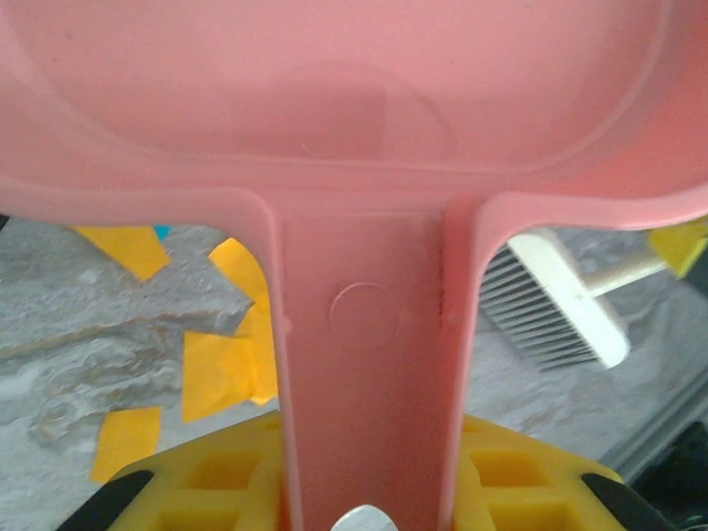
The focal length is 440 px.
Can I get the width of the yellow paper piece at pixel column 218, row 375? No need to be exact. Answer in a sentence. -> The yellow paper piece at pixel column 218, row 375 measures 0.05 m across.
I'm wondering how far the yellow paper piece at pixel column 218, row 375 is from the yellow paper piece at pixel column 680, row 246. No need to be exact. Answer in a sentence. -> From the yellow paper piece at pixel column 680, row 246 to the yellow paper piece at pixel column 218, row 375 it is 0.35 m.
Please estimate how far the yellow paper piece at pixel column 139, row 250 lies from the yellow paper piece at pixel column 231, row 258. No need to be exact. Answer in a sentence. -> The distance separating the yellow paper piece at pixel column 139, row 250 and the yellow paper piece at pixel column 231, row 258 is roughly 0.07 m.
